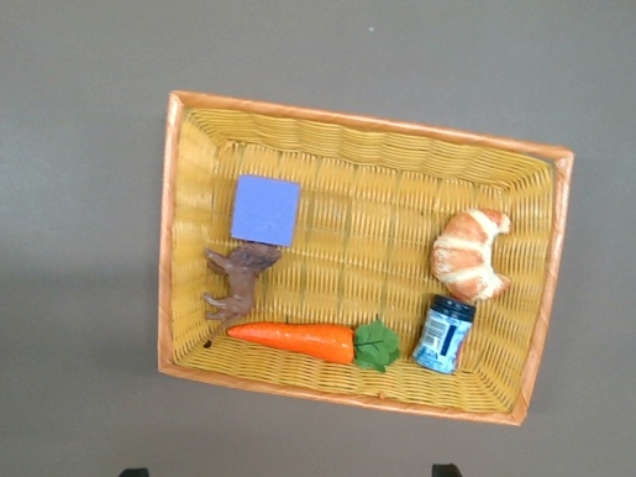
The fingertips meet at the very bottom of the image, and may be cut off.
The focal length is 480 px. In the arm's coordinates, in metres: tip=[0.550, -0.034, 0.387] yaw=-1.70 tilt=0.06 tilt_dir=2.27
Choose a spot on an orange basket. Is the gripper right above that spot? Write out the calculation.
Orange basket: pixel (174, 247)
Spot straight below the gripper: (325, 296)
Offset right in the image: about -0.149 m
Offset up in the image: about 0.060 m
Image right, in the arm's axes = (cos(yaw), sin(yaw)) = (cos(-1.70), sin(-1.70)) = (-0.129, -0.992)
Image up, in the arm's axes = (-sin(yaw), cos(yaw)) = (0.992, -0.129)
Move = offset right * image right + offset up * image up = -0.149 * (-0.129, -0.992) + 0.060 * (0.992, -0.129) = (0.079, 0.140) m
New position = tip + move = (0.550, -0.034) + (0.079, 0.140) = (0.629, 0.106) m
Distance to move = sqrt(0.079^2 + 0.140^2) = 0.161 m
Lined up (within 0.02 m)? 0.161 >= 0.02, so no
